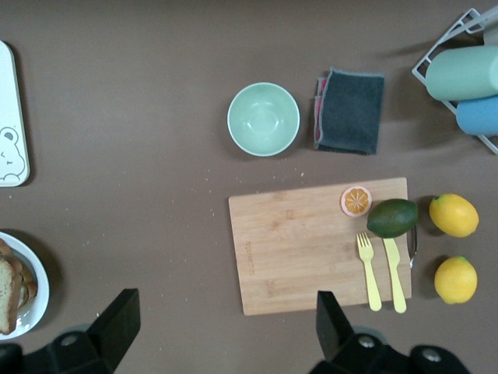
Prompt: What's the straight-line gap from fingertip to the orange slice? Roughly is fine.
Response: About 44 cm.

Prompt: how far is the green bowl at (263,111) away from the gripper tips
Roughly is fine.
Response: About 42 cm.

Prompt: Going 23 cm along the direction the fingers point: short of the cutting board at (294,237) still?
Response: Yes.

